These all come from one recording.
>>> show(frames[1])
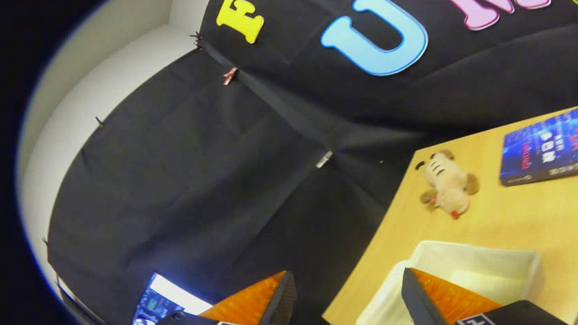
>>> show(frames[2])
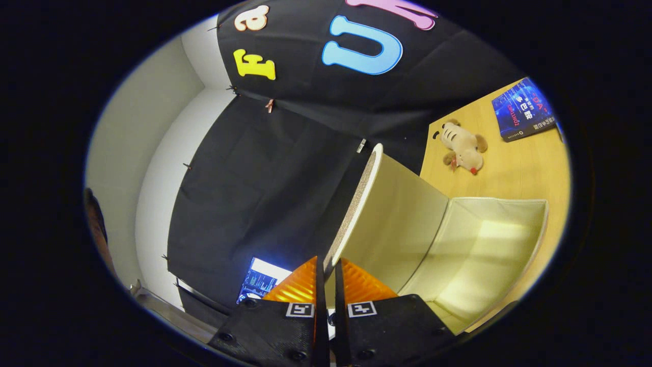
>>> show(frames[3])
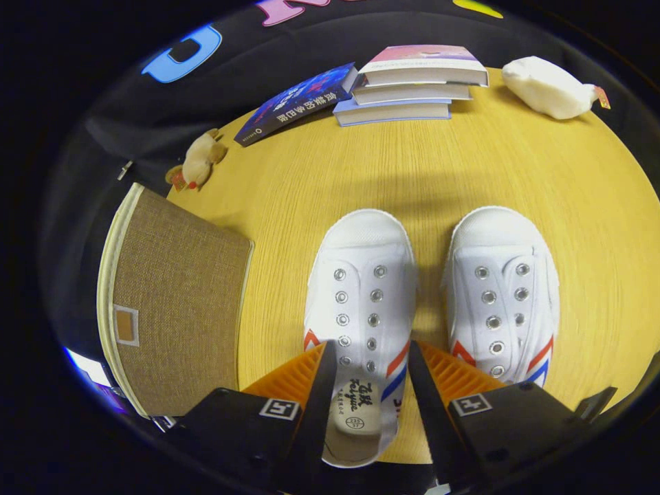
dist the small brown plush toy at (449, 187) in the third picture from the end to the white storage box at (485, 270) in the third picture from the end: 279 mm
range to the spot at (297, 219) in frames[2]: 1014 mm
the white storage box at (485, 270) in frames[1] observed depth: 227 mm
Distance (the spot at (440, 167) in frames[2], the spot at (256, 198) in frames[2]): 1044 mm
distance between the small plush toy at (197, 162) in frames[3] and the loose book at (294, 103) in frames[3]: 294 mm
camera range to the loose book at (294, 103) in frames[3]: 310 mm
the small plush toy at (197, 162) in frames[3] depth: 445 mm
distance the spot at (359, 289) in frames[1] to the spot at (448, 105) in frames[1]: 740 mm
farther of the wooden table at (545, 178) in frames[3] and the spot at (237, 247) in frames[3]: the spot at (237, 247) in frames[3]
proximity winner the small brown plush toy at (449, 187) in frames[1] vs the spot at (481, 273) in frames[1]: the spot at (481, 273) in frames[1]
